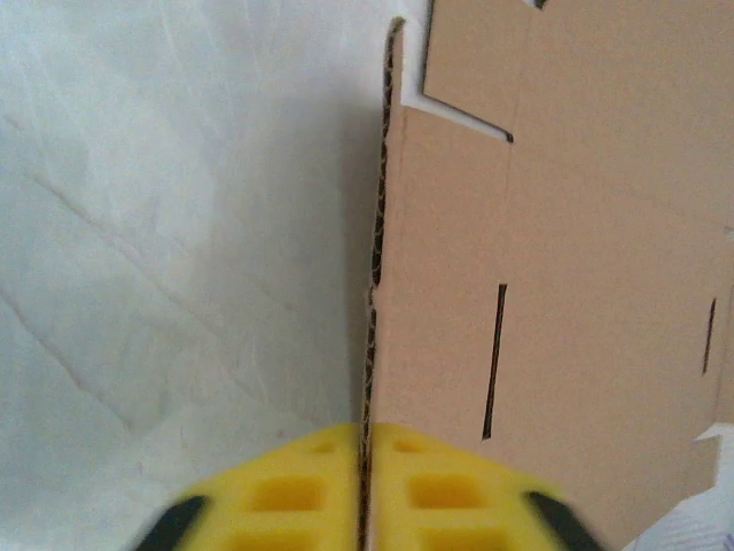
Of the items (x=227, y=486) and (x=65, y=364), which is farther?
(x=65, y=364)

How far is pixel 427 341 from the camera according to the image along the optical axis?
14.0 centimetres

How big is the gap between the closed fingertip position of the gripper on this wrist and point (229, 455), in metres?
0.040

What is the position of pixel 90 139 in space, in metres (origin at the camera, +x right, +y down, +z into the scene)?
(-0.051, -0.026, 0.085)

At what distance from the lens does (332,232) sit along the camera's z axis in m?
0.122

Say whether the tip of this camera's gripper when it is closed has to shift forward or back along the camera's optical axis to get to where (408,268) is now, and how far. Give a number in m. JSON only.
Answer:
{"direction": "forward", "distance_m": 0.039}

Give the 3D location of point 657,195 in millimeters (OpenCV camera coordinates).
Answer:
(155, -42, 233)

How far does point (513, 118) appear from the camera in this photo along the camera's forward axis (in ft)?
0.509

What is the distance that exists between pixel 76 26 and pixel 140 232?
0.126 feet

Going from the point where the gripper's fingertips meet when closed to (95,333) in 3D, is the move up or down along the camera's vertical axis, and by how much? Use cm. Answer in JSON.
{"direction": "up", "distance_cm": 2.4}

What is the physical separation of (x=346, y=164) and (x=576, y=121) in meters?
0.111

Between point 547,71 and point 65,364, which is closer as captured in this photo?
point 65,364

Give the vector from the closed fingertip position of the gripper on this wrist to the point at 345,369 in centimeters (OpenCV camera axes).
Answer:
(-0.5, -0.8, 3.9)

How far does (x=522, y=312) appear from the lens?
17.0cm

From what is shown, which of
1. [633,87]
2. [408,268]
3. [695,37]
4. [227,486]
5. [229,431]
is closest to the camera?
[227,486]

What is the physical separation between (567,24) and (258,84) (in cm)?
13.1

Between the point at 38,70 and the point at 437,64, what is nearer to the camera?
the point at 38,70

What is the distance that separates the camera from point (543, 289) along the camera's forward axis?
0.176 metres

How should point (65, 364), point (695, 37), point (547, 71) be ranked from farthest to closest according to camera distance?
point (695, 37), point (547, 71), point (65, 364)

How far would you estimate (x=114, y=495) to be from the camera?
9.6 cm

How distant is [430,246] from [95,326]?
0.090 meters

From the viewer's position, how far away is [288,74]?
0.353 feet

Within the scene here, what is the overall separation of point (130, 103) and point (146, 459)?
76 millimetres

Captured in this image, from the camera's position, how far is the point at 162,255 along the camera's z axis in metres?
0.096

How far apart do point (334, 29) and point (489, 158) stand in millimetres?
65

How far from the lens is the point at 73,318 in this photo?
87mm

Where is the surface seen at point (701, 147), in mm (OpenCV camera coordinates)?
(198, -75, 259)
